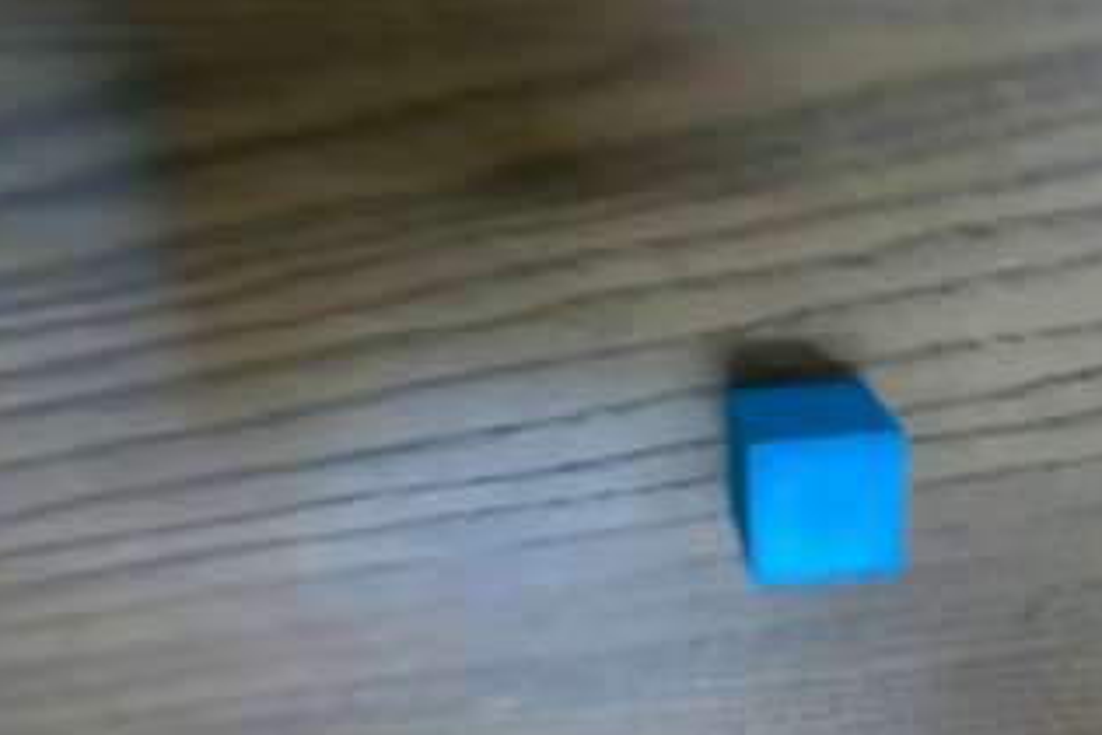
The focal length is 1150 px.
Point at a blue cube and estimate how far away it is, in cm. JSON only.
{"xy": [816, 446], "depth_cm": 18.6}
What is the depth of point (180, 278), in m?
0.188
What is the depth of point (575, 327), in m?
0.199
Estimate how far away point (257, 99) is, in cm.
17.9
